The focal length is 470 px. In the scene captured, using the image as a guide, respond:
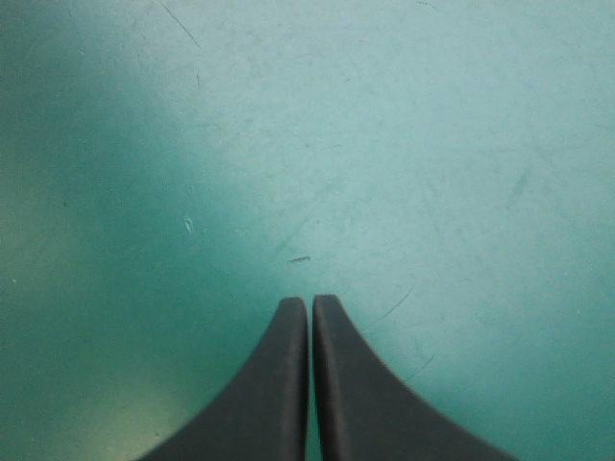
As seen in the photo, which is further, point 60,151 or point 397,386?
point 60,151

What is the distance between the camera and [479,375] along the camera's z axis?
18.6 cm

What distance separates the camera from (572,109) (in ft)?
0.690

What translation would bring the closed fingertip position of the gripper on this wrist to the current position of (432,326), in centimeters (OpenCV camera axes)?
(5.0, 1.6, 7.2)

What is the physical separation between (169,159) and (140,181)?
0.016 meters

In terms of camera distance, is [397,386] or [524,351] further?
[524,351]

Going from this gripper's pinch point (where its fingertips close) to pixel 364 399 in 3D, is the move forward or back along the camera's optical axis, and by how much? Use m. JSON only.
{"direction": "back", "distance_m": 0.047}

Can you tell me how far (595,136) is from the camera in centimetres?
20.7

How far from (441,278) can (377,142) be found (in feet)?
0.213

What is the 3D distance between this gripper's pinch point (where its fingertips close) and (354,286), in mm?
80

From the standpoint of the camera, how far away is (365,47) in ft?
0.735

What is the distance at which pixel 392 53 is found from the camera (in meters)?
0.223

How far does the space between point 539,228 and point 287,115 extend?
0.118 meters

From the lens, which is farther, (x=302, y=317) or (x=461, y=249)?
(x=461, y=249)

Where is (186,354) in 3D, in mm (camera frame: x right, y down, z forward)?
(-48, 60, 195)

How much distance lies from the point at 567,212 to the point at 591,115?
1.81 inches

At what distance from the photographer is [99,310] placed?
7.92 inches

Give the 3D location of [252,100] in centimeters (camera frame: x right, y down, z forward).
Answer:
(-2.4, -5.0, 22.1)

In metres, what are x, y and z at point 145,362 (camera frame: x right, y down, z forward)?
(-0.064, 0.064, 0.195)

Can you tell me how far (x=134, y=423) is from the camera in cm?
19.0

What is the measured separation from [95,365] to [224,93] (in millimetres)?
130

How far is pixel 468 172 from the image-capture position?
207 mm

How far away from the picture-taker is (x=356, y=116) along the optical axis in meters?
0.216

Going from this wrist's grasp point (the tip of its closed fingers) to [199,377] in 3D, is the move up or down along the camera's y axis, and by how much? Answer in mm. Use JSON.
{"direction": "down", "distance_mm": 37}

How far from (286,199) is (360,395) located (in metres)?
0.139
